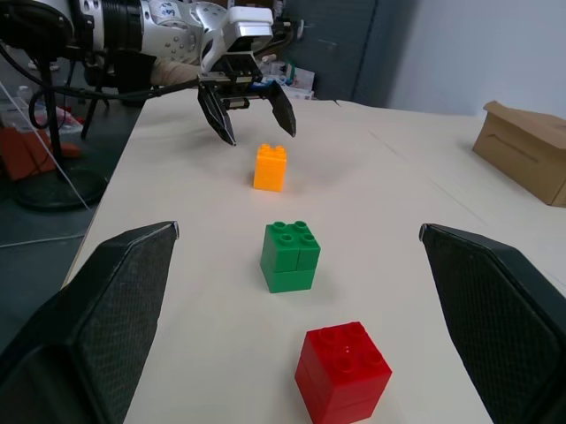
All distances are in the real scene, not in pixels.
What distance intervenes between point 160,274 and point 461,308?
72mm

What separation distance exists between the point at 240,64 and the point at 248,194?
0.460ft

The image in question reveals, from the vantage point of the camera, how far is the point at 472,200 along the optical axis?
42.4 cm

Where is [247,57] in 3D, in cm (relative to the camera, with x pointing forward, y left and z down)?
(37.4, 3.4, -16.3)

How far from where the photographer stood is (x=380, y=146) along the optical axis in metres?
0.547

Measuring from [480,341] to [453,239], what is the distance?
0.023 meters

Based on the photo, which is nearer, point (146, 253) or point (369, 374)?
point (146, 253)

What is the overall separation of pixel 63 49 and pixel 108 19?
0.053 meters

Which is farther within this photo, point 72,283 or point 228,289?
point 228,289

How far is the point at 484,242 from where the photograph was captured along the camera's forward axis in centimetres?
7.6

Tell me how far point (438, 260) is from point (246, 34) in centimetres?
30.4

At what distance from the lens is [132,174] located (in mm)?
352

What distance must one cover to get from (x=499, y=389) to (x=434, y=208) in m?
0.352

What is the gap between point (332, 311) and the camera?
23.5cm

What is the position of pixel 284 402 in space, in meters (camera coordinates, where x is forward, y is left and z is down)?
(0.176, -0.003, 0.098)

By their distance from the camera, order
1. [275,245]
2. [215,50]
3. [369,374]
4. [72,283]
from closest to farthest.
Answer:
1. [72,283]
2. [369,374]
3. [275,245]
4. [215,50]

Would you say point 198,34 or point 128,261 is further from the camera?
point 198,34

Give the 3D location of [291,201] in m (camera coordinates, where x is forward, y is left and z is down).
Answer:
(0.352, -0.012, -0.008)

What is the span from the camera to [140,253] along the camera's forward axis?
0.075 m

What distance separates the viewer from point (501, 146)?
546 millimetres

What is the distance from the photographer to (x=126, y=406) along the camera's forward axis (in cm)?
6.8

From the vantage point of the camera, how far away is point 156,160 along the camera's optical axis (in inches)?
15.13

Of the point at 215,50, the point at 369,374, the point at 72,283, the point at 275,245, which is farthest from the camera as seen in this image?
the point at 215,50
